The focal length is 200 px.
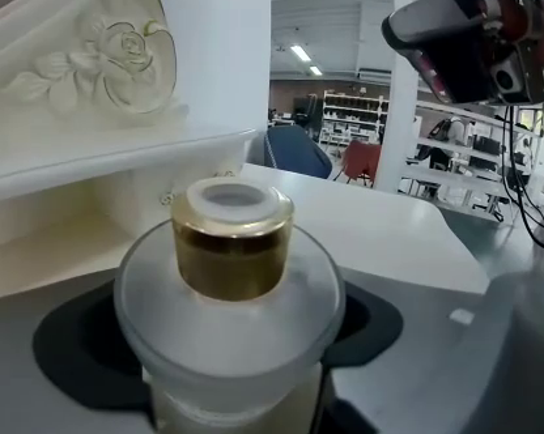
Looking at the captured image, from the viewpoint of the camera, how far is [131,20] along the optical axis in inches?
4.63

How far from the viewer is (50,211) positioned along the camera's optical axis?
0.412 feet

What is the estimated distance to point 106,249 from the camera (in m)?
0.13

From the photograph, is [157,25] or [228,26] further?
[228,26]

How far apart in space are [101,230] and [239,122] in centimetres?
50.1

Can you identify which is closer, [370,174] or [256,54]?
[256,54]

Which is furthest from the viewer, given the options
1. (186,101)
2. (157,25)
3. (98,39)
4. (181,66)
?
(186,101)

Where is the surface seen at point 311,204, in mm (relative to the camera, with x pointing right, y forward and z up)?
(52, 265, 15)

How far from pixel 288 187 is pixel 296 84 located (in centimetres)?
494.1

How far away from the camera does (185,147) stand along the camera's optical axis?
13.8 cm

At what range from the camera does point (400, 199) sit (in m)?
0.33

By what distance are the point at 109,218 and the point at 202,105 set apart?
0.32 metres

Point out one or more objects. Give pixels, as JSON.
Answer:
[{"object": "gold cap", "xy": [234, 241]}]

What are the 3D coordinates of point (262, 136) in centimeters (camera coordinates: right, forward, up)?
(-2.8, 68.6, 29.3)

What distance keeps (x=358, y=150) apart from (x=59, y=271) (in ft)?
10.19

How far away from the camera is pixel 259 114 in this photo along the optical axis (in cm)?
66.5

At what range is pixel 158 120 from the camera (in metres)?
0.22

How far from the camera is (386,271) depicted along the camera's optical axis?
168mm
